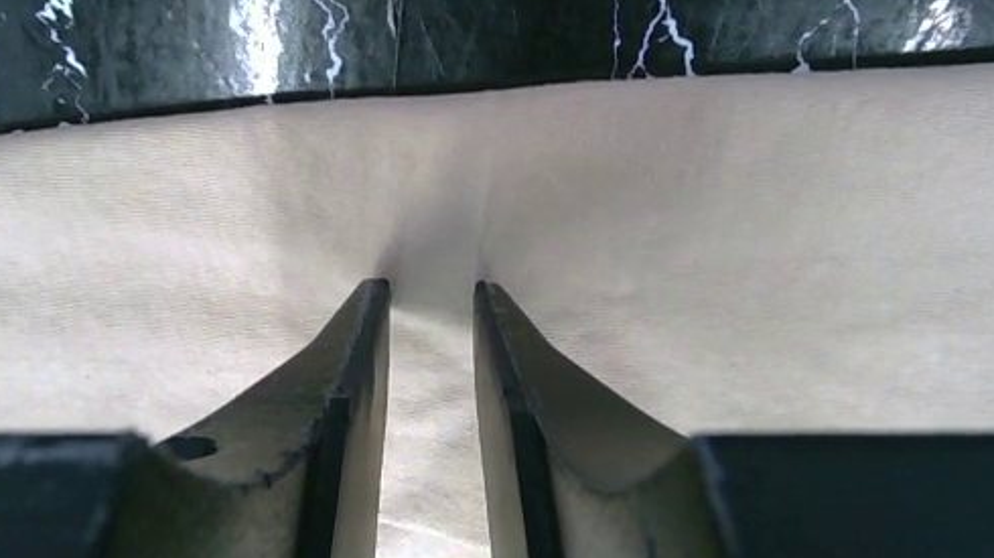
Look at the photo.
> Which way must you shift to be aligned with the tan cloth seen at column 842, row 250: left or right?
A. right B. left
A
